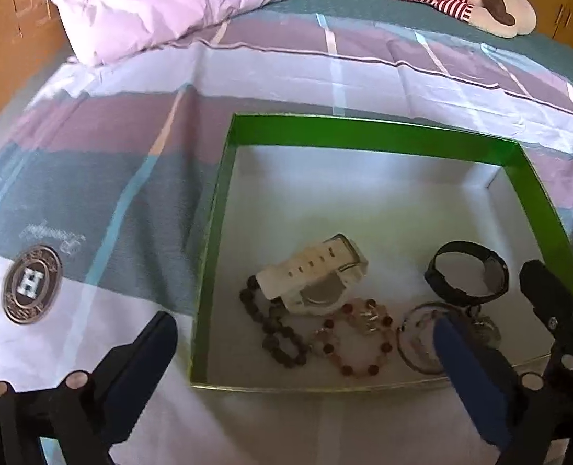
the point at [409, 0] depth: 72.4 centimetres
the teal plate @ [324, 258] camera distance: not in the image
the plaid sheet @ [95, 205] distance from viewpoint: 27.7 centimetres
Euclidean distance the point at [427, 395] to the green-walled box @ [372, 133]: 21.2 centimetres
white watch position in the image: [317, 276]
